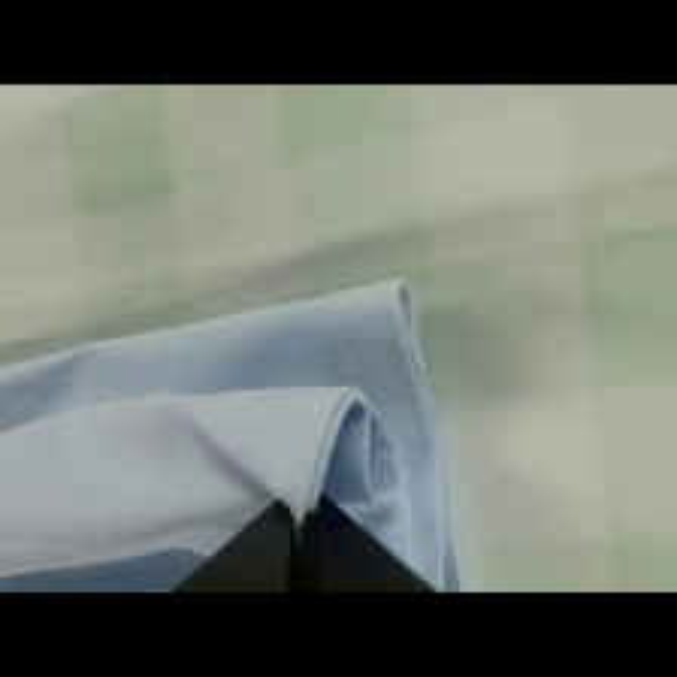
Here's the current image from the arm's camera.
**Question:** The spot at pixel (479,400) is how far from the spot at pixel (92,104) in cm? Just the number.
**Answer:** 16.3

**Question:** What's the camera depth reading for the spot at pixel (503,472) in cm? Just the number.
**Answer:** 18.7

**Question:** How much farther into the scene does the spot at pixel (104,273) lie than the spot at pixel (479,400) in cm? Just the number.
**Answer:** 4.4

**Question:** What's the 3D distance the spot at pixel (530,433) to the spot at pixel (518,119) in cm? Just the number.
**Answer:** 8.5

